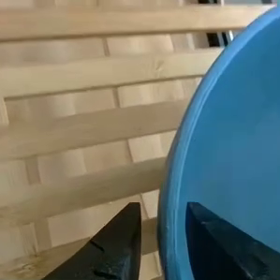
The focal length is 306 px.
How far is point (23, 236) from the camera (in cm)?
12.1
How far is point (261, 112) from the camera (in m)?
0.13
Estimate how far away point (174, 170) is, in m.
0.10
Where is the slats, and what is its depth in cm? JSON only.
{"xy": [49, 127], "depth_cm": 13.2}
